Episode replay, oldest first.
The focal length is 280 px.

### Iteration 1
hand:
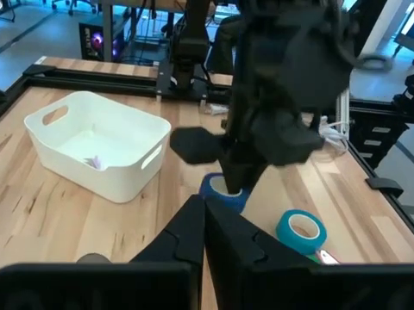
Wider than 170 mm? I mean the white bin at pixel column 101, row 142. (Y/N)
Y.

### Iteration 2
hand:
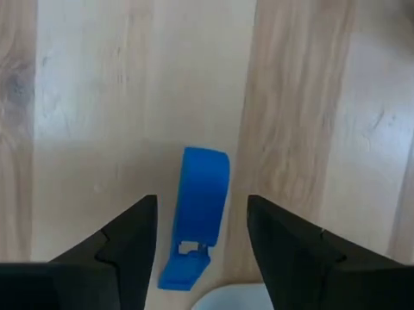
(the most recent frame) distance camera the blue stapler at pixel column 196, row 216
111 mm.
